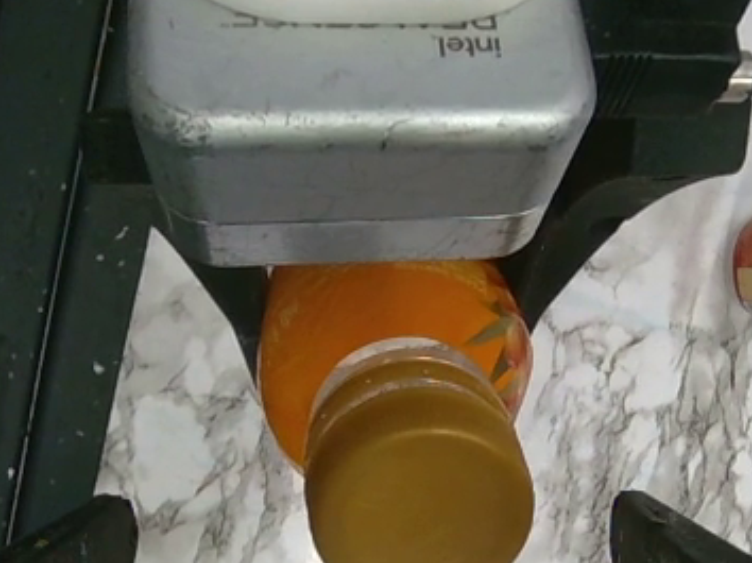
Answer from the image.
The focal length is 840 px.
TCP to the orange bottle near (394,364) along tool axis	22mm
